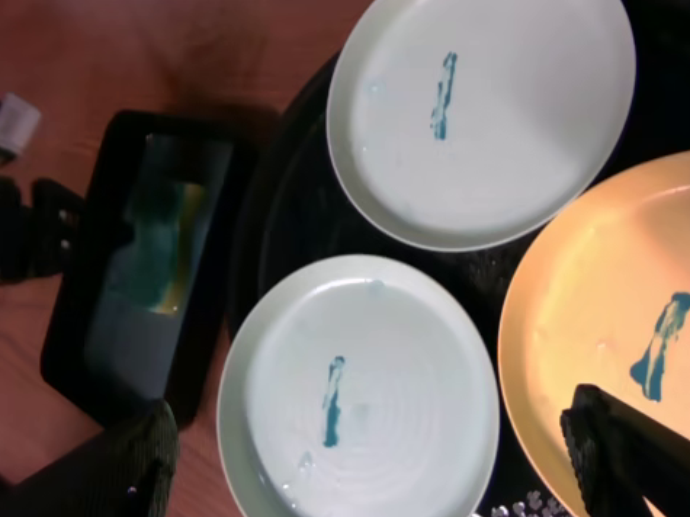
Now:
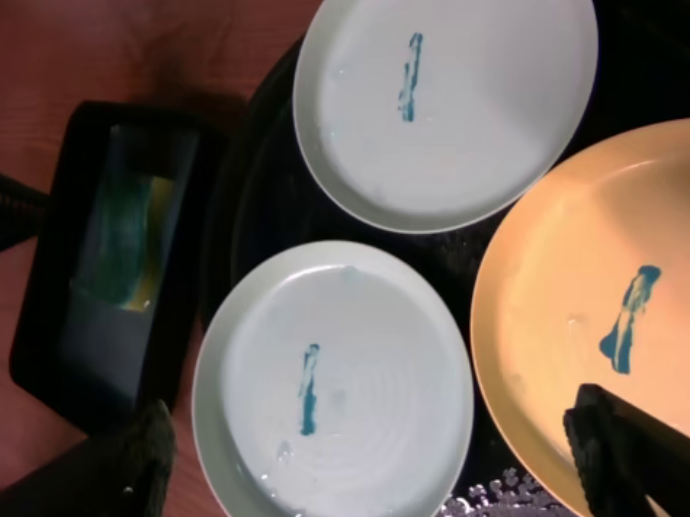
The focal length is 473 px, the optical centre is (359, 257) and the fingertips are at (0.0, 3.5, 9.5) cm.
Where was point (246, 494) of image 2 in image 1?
[267, 504]
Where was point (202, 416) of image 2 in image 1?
[226, 423]
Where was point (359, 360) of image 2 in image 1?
[384, 375]
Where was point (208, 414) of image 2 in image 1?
[232, 422]
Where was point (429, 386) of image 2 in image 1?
[454, 403]
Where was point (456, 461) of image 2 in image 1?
[480, 481]
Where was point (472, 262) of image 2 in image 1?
[501, 281]
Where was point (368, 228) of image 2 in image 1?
[396, 244]
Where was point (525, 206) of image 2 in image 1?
[557, 227]
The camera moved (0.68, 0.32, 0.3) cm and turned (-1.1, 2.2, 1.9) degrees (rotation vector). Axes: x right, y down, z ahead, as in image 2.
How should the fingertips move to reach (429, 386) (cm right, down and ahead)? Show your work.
In image 1: (454, 403)
Lens distortion: small, but the shift is too small to rely on once the turn is undone
Depth ≈ 27.4 cm
Right of the camera = (x - centre x) * depth / focal length = (429 - 359) * 27.4 / 473 = 4.1 cm
Down from the camera = (y - centre y) * depth / focal length = (386 - 257) * 27.4 / 473 = 7.5 cm
Offset = (right, down, depth) - fingertips = (4.1, 7.5, 27.4) - (0.0, 3.5, 9.5) = (4.1, 4.0, 17.9) cm
Between the fingers? no
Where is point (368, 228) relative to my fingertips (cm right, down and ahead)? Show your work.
In image 1: (396, 244)
Lens distortion: small
Corrected for the turn = (396, 244) rotated by (1.1, -2.2, -1.9) degrees = (377, 234)
Parallax in x = 377 - 368 = 9 px, too small to triangulate
Depth ≈ 31.1 cm
Right of the camera = (x - centre x) * depth / focal length = (368 - 359) * 31.1 / 473 = 0.6 cm
Down from the camera = (y - centre y) * depth / focal length = (228 - 257) * 31.1 / 473 = -1.9 cm
Offset = (right, down, depth) - fingertips = (0.6, -1.9, 31.1) - (0.0, 3.5, 9.5) = (0.6, -5.4, 21.6) cm
Between the fingers? no
